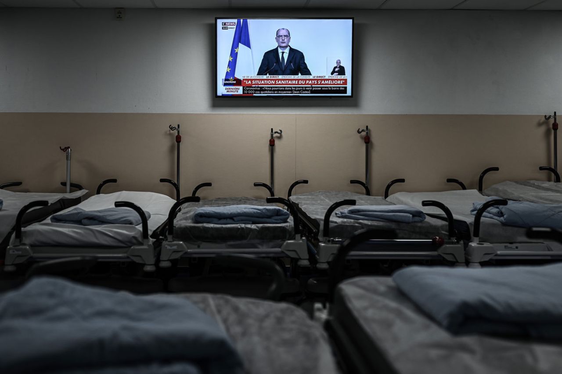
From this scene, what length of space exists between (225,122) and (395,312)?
3.90 metres

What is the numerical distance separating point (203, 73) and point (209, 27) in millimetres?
484

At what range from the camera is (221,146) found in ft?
16.1

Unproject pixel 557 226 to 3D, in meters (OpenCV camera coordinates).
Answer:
(1.84, 0.27, 3.03)

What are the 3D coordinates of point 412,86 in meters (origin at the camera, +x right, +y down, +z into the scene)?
(1.44, -1.09, 4.96)

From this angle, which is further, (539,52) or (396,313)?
(539,52)

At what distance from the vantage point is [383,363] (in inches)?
40.2

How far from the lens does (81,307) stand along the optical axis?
981 mm

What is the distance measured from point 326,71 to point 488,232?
2457 mm

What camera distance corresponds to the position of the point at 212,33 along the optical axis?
15.9 ft

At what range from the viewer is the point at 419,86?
496 cm

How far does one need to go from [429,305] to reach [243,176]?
151 inches

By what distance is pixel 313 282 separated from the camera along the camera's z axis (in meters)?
3.40

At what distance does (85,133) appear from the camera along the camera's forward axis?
190 inches

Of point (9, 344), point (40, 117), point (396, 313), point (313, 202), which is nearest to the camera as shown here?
point (9, 344)

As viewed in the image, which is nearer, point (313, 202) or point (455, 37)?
point (313, 202)

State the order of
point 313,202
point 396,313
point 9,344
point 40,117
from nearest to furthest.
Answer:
point 9,344 < point 396,313 < point 313,202 < point 40,117

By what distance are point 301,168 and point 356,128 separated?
73 cm

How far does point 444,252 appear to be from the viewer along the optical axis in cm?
300

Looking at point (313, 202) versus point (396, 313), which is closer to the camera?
point (396, 313)

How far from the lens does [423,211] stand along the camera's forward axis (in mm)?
3586

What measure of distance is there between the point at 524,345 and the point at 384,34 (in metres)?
4.39

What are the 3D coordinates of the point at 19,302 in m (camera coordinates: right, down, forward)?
(-0.55, 0.24, 0.95)
